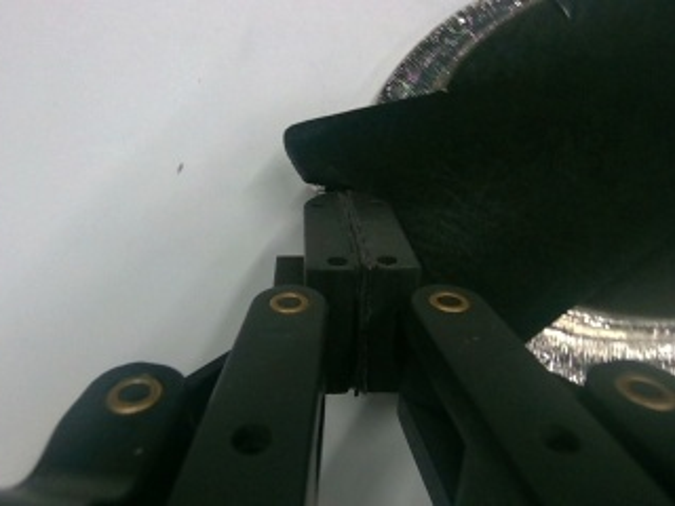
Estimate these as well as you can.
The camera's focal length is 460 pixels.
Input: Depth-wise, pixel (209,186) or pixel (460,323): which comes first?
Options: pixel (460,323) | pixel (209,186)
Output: pixel (460,323)
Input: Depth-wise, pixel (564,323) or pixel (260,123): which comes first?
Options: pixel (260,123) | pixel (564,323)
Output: pixel (564,323)
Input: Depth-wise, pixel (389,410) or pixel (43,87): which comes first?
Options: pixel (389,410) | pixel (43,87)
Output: pixel (389,410)
